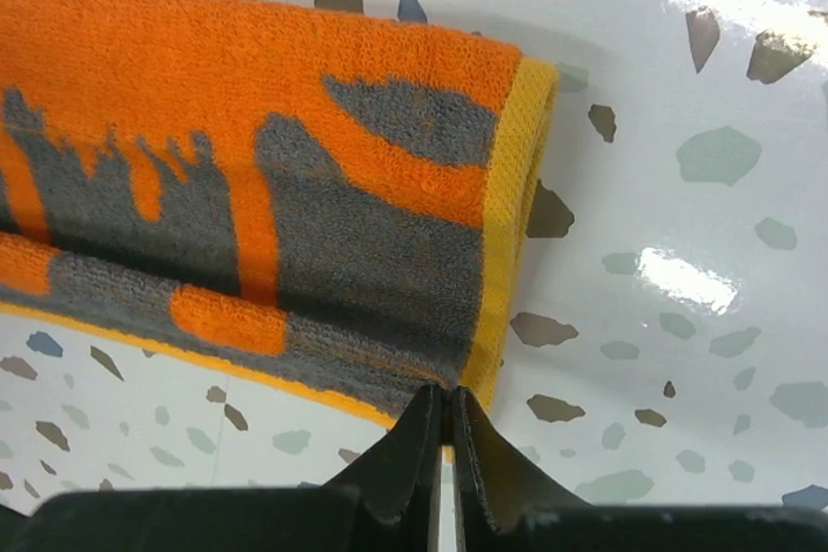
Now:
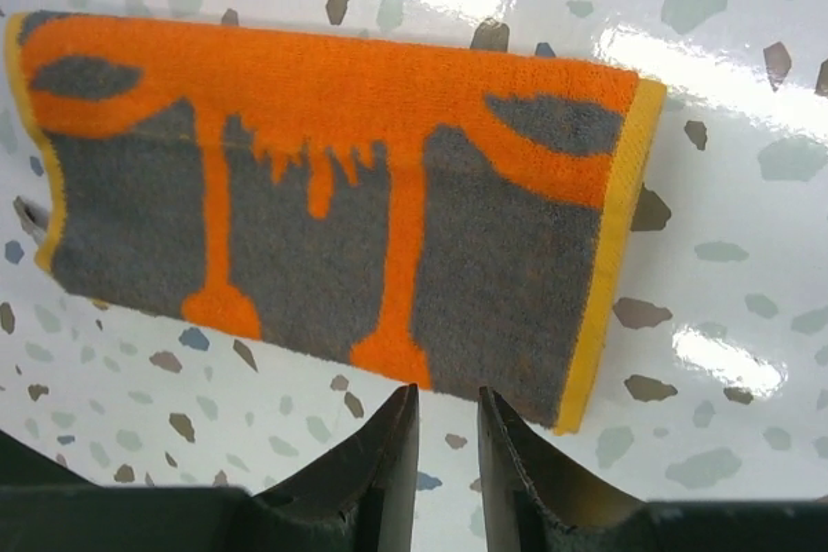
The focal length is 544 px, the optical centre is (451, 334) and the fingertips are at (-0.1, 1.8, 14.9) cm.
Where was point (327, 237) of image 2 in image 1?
[166, 242]
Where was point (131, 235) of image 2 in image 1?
out of view
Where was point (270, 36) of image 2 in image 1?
out of view
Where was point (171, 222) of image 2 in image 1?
out of view
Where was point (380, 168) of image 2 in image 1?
[208, 166]
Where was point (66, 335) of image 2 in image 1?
out of view
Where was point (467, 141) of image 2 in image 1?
[308, 136]
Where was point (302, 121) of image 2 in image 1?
[99, 102]
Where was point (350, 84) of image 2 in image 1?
[150, 55]
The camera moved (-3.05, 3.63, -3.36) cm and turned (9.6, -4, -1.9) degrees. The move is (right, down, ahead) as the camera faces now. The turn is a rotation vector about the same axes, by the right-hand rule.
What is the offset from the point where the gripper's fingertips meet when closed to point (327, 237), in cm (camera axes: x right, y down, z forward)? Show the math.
Same point in image 1: (166, 242)
Lens distortion: small
With the camera's turn undone = (166, 242) rotated by (-9.6, 4, 1.9) degrees = (218, 327)
Parallax in x = 218 - 327 = -109 px
Pixels from centre = 218 - 451 = -233 px
Depth = (focal length × move right - pixels from centre × move ahead) / parallax = (544 × (-3.05) - (-233) × (-3.36)) / (-109) = (-1659.2 - 782.88) / (-109) = -2442.08 / (-109) = 22.4 cm
Right of the camera = (x - centre x) × depth / focal length = (327 - 451) × 22.4 / 544 = -5.1 cm
Down from the camera = (y - centre y) × depth / focal length = (237 - 334) × 22.4 / 544 = -4.0 cm
From the fingertips = (right, down, depth) - fingertips = (-5.1, -4.0, 22.4) - (-0.1, 1.8, 14.9) = (-5.0, -5.8, 7.5) cm
Is that point where the fingertips would close? no
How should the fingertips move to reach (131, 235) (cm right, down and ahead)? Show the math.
Same point in image 1: out of view, so can't triangulate
Estimated depth ≈ 24.4 cm
Right of the camera ≈ -14.6 cm
Down from the camera ≈ -4.5 cm
From the fingertips = (right, down, depth) - fingertips = (-14.6, -4.5, 24.4) - (-0.1, 1.8, 14.9) = (-14.5, -6.3, 9.5) cm
Is that point where the fingertips would close? no
